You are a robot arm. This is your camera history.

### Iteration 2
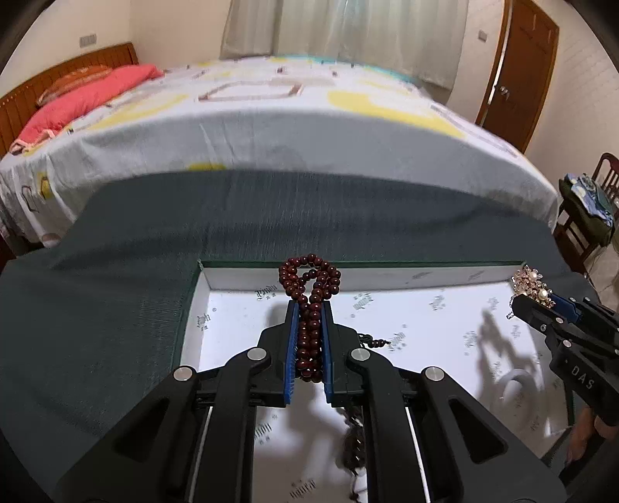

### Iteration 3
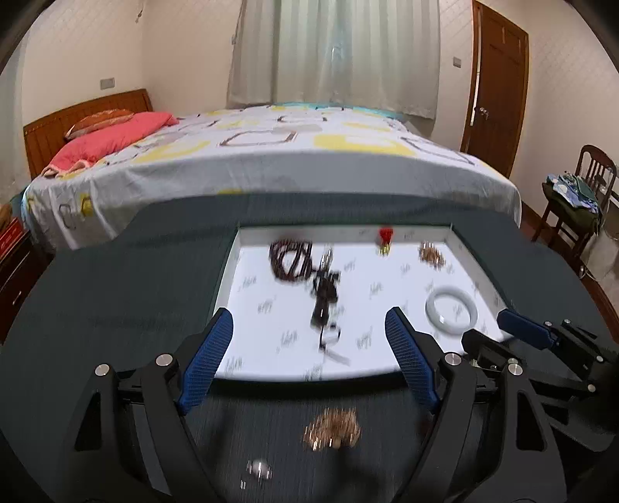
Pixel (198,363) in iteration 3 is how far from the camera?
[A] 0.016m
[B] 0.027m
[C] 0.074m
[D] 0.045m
[C]
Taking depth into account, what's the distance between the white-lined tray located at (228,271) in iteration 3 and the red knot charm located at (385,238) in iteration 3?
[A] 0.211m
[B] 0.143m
[A]

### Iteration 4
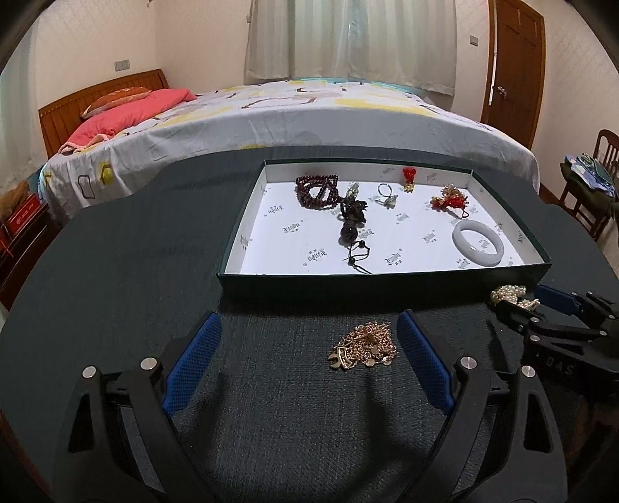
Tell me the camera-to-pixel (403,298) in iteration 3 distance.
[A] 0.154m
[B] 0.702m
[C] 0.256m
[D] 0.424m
[C]
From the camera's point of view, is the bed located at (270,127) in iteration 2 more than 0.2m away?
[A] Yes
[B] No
[A]
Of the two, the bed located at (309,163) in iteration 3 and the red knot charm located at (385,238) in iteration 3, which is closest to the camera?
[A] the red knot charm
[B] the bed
[A]
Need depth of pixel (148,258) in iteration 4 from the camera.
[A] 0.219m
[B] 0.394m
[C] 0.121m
[A]
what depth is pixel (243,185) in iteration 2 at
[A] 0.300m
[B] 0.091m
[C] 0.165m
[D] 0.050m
[A]
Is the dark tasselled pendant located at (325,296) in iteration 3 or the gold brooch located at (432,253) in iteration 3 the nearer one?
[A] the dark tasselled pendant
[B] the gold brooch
[A]
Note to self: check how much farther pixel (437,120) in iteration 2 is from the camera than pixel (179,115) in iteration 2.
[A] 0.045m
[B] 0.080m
[B]
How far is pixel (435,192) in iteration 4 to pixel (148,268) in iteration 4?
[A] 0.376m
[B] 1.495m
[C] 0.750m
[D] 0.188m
[A]
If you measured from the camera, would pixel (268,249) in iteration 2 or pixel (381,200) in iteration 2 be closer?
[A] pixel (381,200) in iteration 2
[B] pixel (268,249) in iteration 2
[B]
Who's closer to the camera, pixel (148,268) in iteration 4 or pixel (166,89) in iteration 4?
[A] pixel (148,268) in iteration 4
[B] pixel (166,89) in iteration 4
[A]
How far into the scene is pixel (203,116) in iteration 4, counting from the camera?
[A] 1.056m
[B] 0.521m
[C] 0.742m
[B]
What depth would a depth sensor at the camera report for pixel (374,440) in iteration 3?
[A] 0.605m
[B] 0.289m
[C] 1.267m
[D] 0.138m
[D]
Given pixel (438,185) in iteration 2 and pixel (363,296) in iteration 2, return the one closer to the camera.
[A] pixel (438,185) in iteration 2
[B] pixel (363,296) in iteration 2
[B]
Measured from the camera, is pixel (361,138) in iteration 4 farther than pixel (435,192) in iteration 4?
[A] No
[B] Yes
[B]
